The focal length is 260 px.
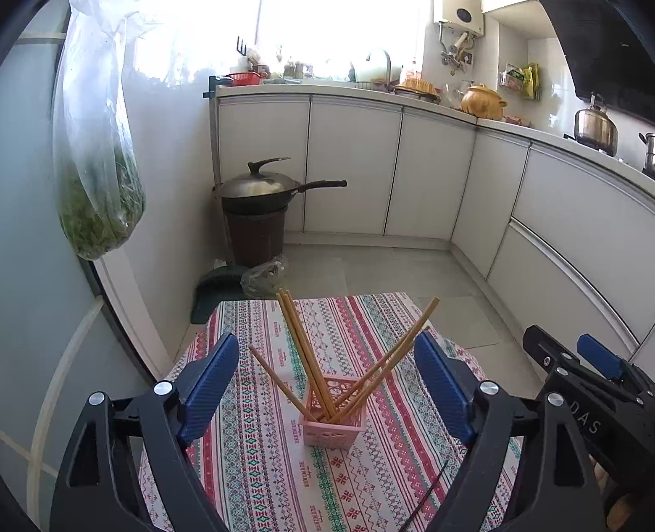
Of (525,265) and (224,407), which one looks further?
(525,265)

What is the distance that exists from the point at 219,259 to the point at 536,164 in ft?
4.566

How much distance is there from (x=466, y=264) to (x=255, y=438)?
4.071ft

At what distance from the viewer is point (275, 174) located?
3.076 feet

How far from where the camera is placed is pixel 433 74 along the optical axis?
1.243m

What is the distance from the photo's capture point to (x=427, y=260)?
50.63 inches

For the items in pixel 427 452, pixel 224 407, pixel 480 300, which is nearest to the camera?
pixel 427 452

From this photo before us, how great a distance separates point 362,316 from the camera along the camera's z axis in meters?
0.541

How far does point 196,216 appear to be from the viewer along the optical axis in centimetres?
85.9

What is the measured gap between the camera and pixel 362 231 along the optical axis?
4.187ft

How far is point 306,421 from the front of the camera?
0.835ft

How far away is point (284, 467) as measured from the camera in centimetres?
27.3

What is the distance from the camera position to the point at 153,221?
1.838 feet

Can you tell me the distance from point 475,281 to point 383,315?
82.9cm

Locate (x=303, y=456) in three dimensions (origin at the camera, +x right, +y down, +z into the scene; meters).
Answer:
(-0.034, 0.268, 0.291)

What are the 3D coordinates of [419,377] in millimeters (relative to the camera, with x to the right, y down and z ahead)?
(166, 200, 413)

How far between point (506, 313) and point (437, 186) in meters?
0.679

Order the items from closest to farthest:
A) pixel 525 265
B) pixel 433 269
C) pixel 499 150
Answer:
pixel 525 265 → pixel 499 150 → pixel 433 269

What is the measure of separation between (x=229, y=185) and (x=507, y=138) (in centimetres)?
112.2

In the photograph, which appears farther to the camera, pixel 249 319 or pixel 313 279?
pixel 313 279

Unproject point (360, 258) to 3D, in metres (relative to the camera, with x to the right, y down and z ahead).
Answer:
(0.160, -0.036, 1.249)

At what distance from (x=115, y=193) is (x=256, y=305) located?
43.0cm

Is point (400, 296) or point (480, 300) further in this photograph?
point (480, 300)
